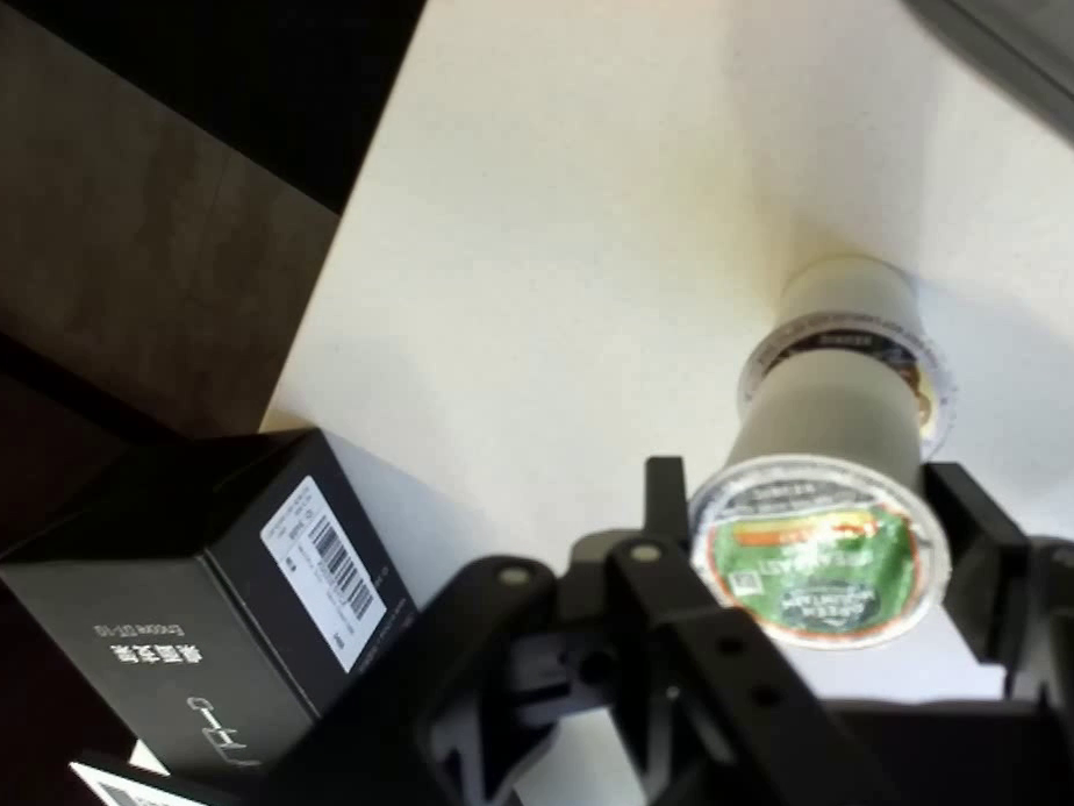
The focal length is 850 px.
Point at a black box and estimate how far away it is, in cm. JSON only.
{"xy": [208, 583], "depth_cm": 25.1}
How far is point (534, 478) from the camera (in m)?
0.293
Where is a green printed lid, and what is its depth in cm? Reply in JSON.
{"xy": [818, 539], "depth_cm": 15.1}
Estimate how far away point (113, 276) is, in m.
1.452
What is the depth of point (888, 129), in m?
0.203
